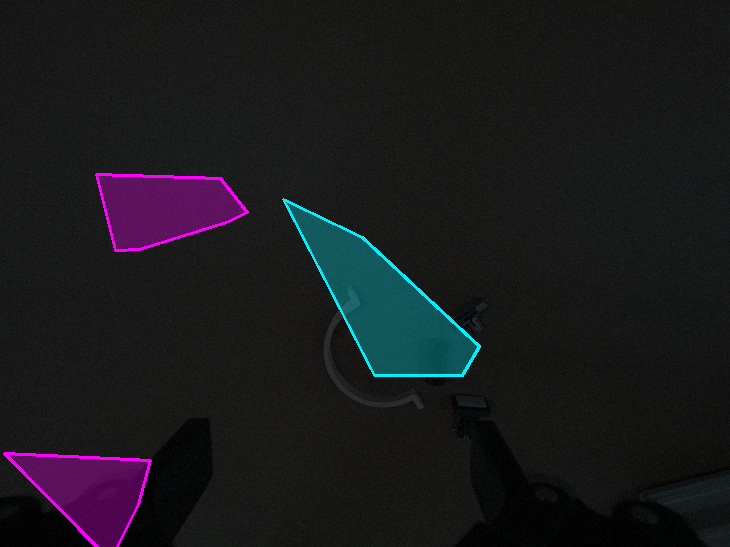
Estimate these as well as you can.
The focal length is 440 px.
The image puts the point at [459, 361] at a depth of 63.1 cm.
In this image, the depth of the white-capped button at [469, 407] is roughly 61.1 cm.
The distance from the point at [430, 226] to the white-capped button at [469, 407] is 25.6 cm.
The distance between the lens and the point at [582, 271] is 60.6 cm.
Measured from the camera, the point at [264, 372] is 64.4 cm away.
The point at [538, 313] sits 61.7 cm from the camera.
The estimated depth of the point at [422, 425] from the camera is 64.8 cm.
